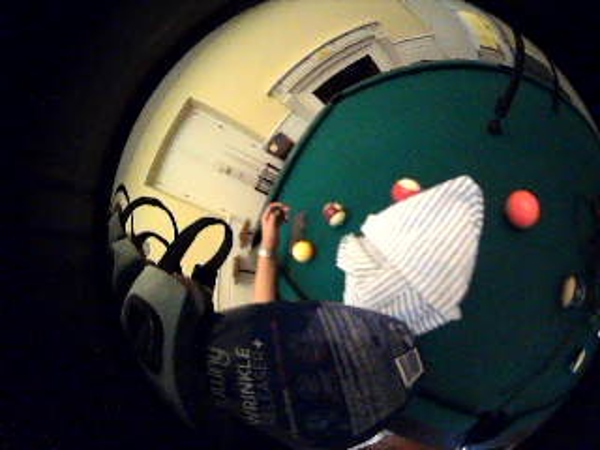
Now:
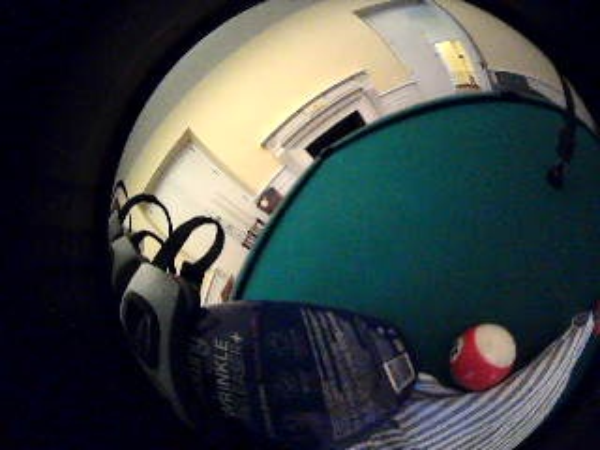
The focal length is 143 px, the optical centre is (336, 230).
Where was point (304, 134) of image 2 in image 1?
[312, 78]
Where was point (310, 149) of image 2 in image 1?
[319, 92]
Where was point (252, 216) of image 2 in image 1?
[262, 162]
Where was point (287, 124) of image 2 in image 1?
[293, 71]
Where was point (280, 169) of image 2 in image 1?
[288, 114]
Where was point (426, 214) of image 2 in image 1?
[399, 144]
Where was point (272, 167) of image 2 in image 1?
[280, 113]
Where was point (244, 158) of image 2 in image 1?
[250, 108]
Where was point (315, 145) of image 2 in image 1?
[325, 88]
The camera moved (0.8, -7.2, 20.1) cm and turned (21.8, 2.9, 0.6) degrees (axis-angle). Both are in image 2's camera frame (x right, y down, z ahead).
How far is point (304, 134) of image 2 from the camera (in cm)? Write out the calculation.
Same point in image 1: (312, 78)
Lens distortion: too large to triangulate
Estimated depth ~ 177.4 cm
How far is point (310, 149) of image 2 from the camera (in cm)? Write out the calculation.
Same point in image 1: (319, 92)
Lens distortion: too large to triangulate
Estimated depth ~ 164.5 cm
